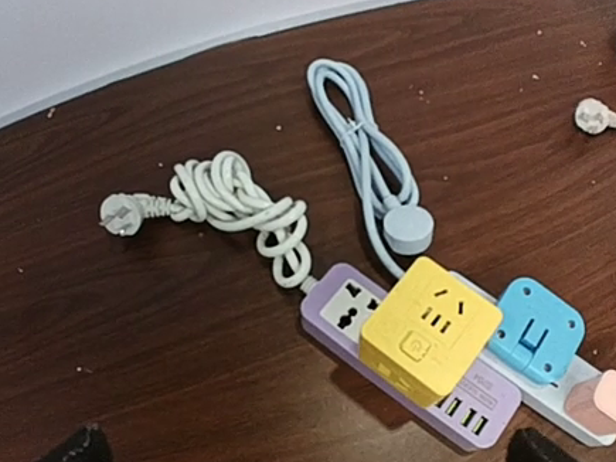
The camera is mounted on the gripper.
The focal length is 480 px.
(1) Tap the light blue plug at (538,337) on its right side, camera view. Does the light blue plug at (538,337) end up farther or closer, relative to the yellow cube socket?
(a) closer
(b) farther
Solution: (a) closer
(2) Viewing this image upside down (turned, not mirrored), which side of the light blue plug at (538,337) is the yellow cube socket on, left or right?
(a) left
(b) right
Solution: (b) right
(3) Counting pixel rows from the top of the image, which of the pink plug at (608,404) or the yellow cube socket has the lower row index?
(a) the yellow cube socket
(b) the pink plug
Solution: (a) the yellow cube socket
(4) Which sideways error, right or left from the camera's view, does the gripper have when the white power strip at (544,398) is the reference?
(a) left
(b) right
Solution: (a) left
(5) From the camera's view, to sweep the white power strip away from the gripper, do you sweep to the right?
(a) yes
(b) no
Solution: (a) yes
